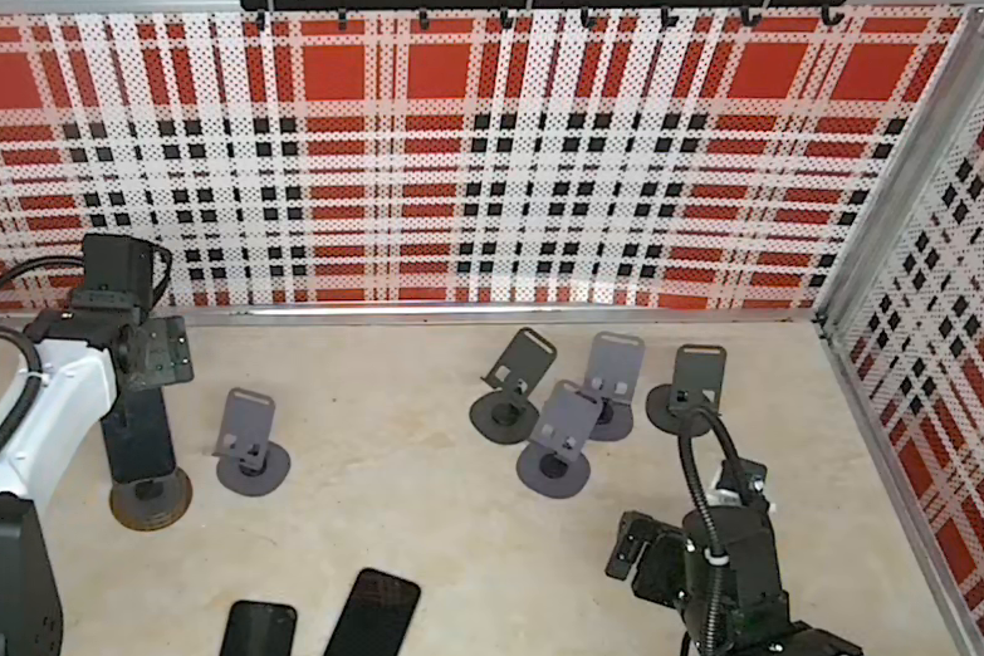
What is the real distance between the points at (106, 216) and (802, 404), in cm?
89.7
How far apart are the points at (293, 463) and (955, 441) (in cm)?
74.6
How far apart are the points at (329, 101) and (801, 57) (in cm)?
51.3
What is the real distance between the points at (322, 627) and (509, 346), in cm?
38.7
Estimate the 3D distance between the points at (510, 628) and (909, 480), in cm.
55.6
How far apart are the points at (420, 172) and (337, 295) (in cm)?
22.3
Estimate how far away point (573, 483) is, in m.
1.065
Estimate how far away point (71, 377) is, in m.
0.652
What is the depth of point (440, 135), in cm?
108.1
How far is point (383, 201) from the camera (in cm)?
115.7
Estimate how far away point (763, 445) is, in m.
1.110
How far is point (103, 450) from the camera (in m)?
0.976
